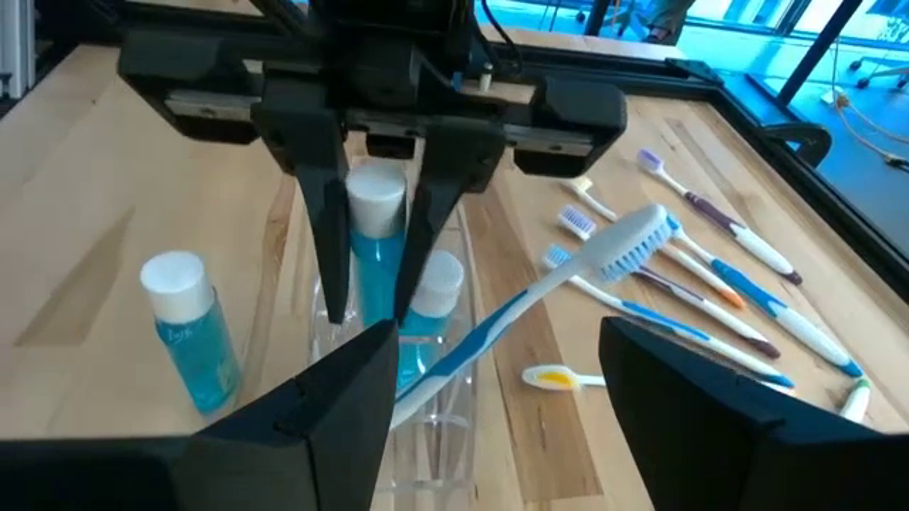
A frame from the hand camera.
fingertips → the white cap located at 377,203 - 8 centimeters.
